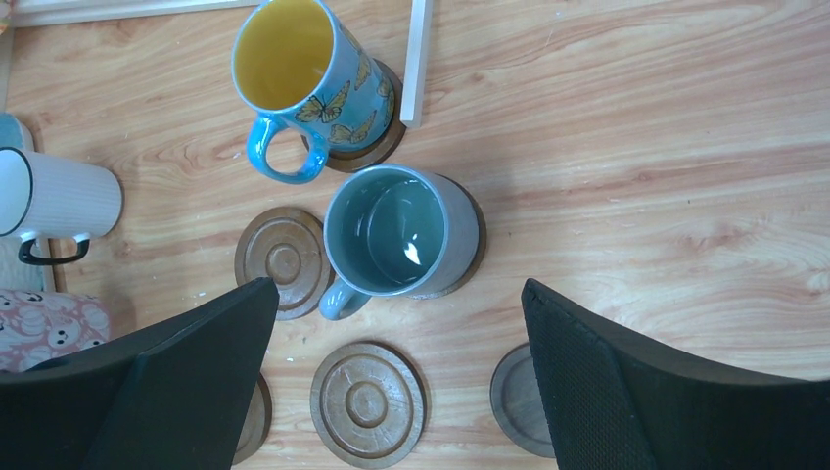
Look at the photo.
The camera is separated from the grey-blue cup at [401, 220] by 36.7 cm.
The lateral shift required before the jaws line up with the handle at [341, 303] is 4.5 cm left.
Projected onto the approach axis, the distance from the fingertips to the white mug at [59, 191] comes to 22.1 cm.
Depth-wise, along the approach, the handle at [341, 303] lies in front of the fingers by 7.6 cm.
Along the tool axis, the coaster at [367, 391] sits beyond the tool tip by 5.4 cm.
The horizontal offset in the image from the tool tip to the coaster at [367, 391] is 3.3 cm left.
